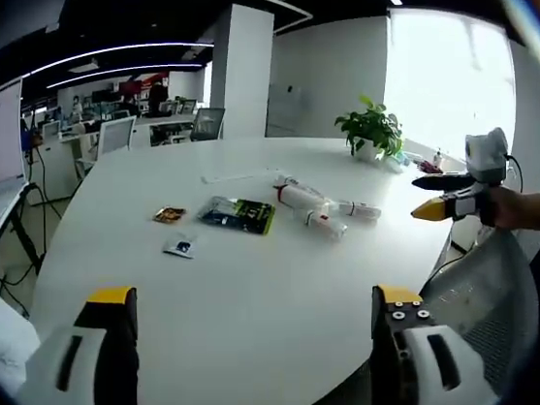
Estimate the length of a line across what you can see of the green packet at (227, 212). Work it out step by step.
Actual size ~ 16.0 cm
Endpoints: (203, 208), (271, 220)
Size in the image = sqrt((271 - 203)**2 + (220 - 208)**2) = 69 px
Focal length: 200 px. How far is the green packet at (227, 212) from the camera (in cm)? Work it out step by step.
Distance = focal length * actual size / size in the image = 200 * 16.0 / 69 = 46.4 cm
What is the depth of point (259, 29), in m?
2.355
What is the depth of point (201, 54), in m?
4.904
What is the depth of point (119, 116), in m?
3.021
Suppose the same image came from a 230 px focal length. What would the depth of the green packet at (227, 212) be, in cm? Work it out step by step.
Distance = focal length * actual size / size in the image = 230 * 16.0 / 69 = 53.3 cm
